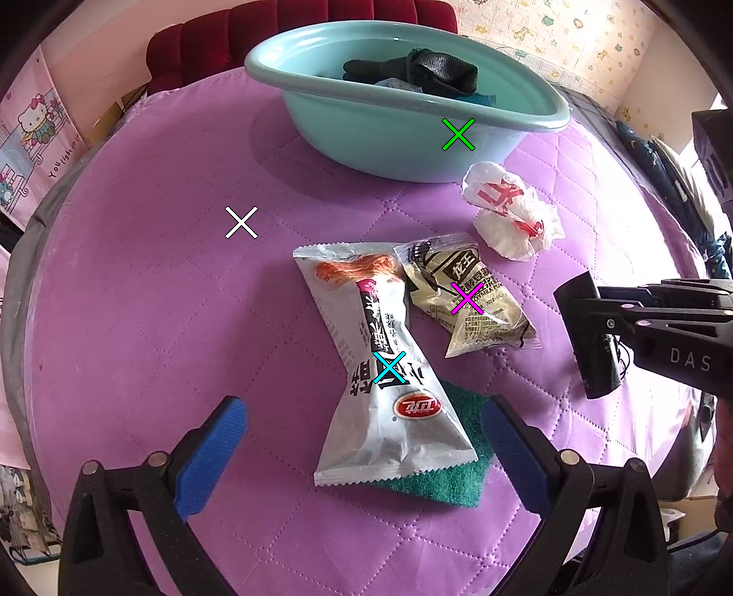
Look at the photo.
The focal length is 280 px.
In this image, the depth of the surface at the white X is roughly eighteen centimetres.
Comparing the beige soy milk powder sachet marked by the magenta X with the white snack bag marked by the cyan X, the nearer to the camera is the white snack bag.
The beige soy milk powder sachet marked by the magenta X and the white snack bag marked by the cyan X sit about seven centimetres from each other.
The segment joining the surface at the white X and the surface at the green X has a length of sixteen centimetres.
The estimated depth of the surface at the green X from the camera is thirteen centimetres.
